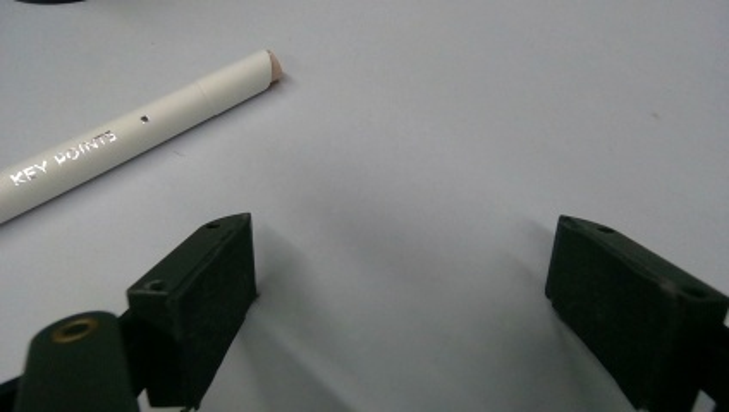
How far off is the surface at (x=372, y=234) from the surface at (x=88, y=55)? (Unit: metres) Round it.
0.14 metres
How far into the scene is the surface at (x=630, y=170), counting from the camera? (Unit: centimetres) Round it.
12 centimetres
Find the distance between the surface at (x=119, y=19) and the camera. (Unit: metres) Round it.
0.16 metres
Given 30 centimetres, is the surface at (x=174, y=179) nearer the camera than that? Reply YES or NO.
YES
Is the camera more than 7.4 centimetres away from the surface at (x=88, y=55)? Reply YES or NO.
YES
